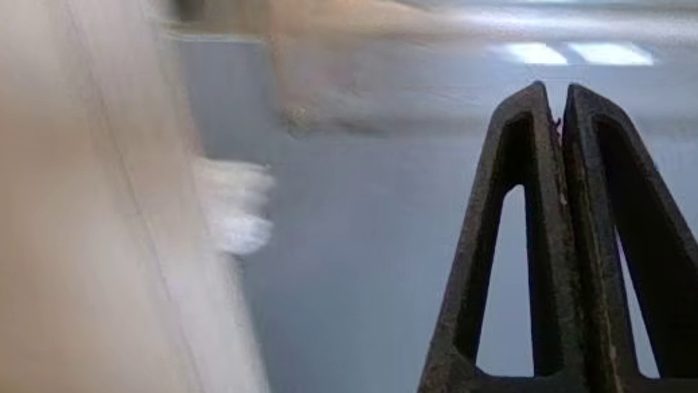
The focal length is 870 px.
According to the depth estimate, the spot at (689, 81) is 493 mm from the camera.
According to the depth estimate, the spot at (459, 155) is 536 mm from the camera.
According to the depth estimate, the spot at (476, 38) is 485 mm from the camera.
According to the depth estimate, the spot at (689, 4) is 495 mm from the camera.
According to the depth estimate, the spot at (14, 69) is 633 mm from the camera.
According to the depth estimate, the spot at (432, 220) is 580 mm from the camera.
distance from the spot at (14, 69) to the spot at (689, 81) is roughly 453 mm
